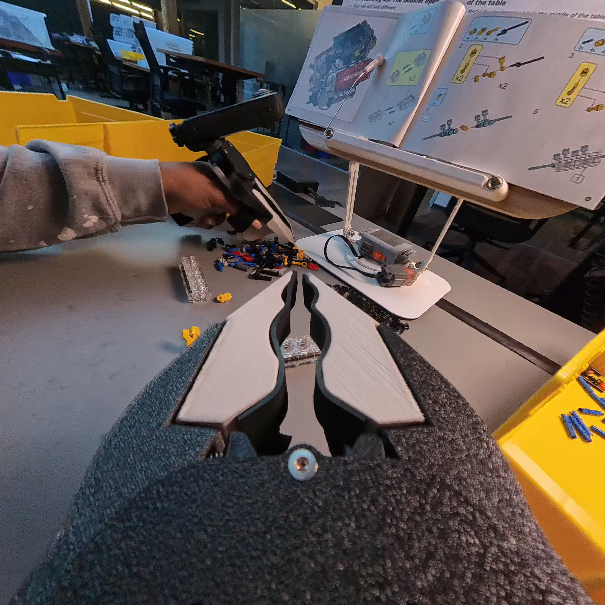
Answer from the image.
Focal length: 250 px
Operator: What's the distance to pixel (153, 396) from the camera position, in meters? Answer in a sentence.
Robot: In this image, the depth of pixel (153, 396) is roughly 0.069 m.
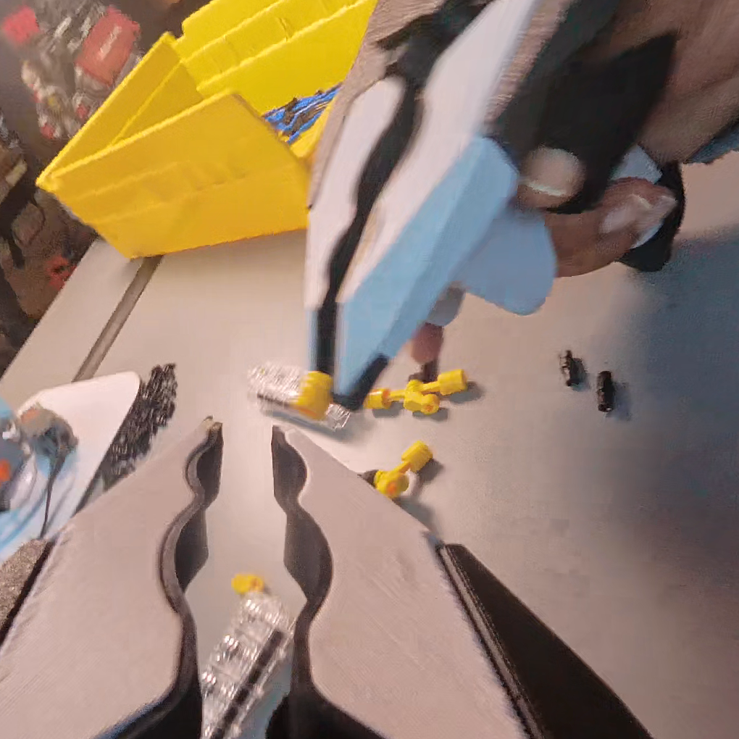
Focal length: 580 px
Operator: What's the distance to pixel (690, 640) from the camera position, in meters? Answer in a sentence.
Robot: In this image, the depth of pixel (690, 640) is roughly 0.167 m.
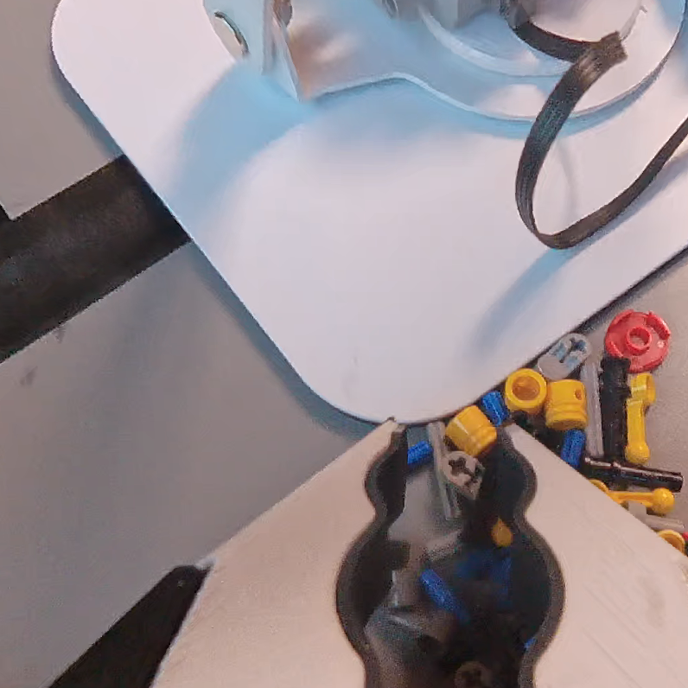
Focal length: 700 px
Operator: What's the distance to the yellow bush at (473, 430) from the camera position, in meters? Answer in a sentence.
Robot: In this image, the depth of the yellow bush at (473, 430) is roughly 0.156 m.
